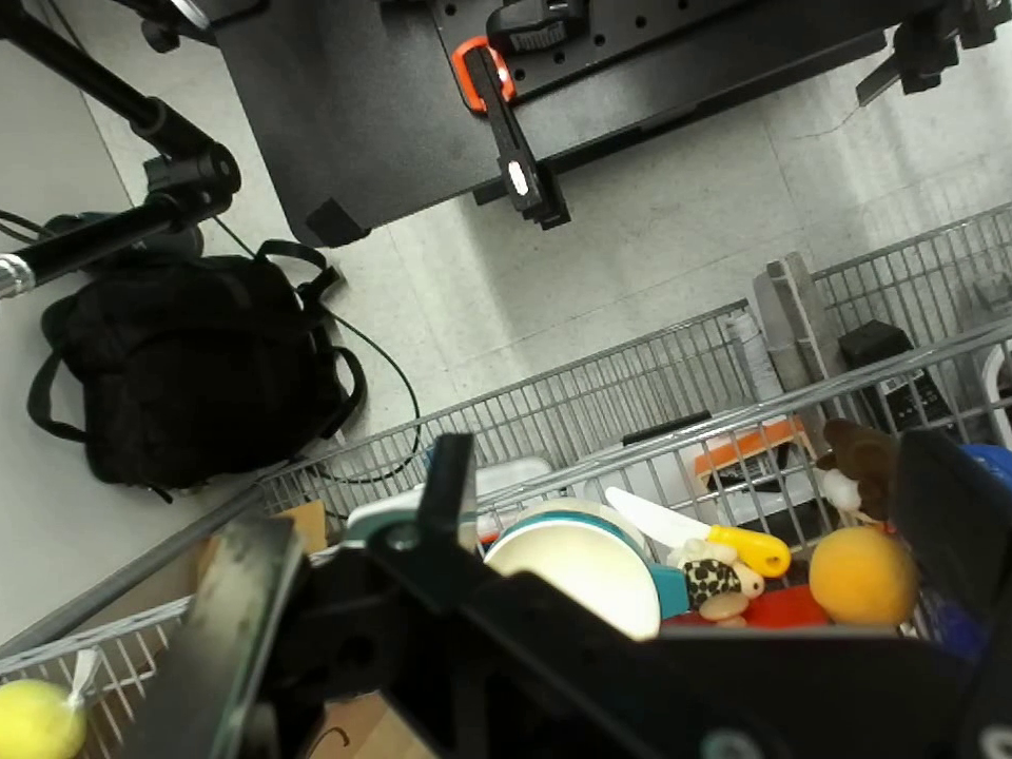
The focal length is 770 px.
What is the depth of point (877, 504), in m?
0.486
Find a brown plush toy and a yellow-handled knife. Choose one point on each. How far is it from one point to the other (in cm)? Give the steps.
Brown plush toy: pixel (858, 467), depth ~ 48.8 cm
Yellow-handled knife: pixel (764, 551), depth ~ 51.9 cm
Offset in the image plane ~ 7.9 cm
Depth offset = 51.9 - 48.8 = 3.1 cm
Distance = sqrt(offset in the image plane**2 + depth offset**2) = sqrt(7.9**2 + 3.1**2) = 8.5 cm
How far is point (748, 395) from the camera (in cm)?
110.3
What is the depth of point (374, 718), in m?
0.555
